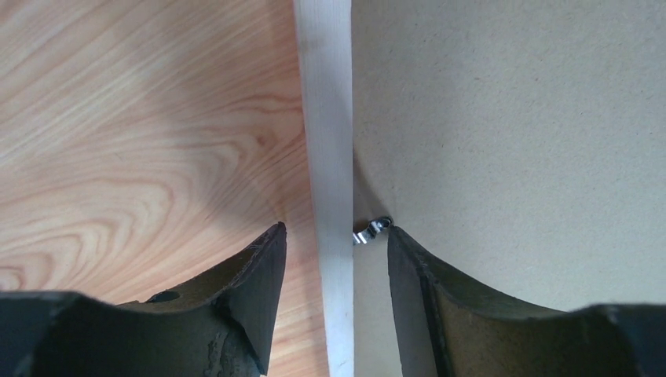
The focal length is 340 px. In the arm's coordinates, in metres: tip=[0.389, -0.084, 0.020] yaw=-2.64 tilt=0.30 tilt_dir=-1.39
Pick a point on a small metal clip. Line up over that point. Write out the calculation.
Small metal clip: pixel (382, 221)
Spot straight below the gripper: (336, 231)
Gap right in the image: about 0.022 m
Gap up in the image: about 0.001 m
Image right, in the arm's axes = (cos(yaw), sin(yaw)) = (cos(-2.64), sin(-2.64)) = (-0.877, -0.481)
Image up, in the arm's axes = (-sin(yaw), cos(yaw)) = (0.481, -0.877)
Move = gap right * image right + gap up * image up = 0.022 * (-0.877, -0.481) + 0.001 * (0.481, -0.877) = (-0.019, -0.011) m
Target = tip + move = (0.389, -0.084) + (-0.019, -0.011) = (0.370, -0.095) m
Distance to move = sqrt((-0.019)^2 + (-0.011)^2) = 0.022 m
Lined up before the move (within 0.02 m)? 0.022 >= 0.02, so no
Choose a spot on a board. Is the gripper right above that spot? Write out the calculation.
Board: pixel (153, 161)
Spot straight below the gripper: (336, 231)
Gap right in the image: about -0.069 m
Gap up in the image: about 0.034 m
Image right, in the arm's axes = (cos(yaw), sin(yaw)) = (cos(-2.64), sin(-2.64)) = (-0.877, -0.481)
Image up, in the arm's axes = (-sin(yaw), cos(yaw)) = (0.481, -0.877)
Move = gap right * image right + gap up * image up = -0.069 * (-0.877, -0.481) + 0.034 * (0.481, -0.877) = (0.077, 0.003) m
Target = tip + move = (0.389, -0.084) + (0.077, 0.003) = (0.466, -0.081) m
Distance to move = sqrt(0.077^2 + 0.003^2) = 0.077 m
Lined up (within 0.02 m)? 0.077 >= 0.02, so no
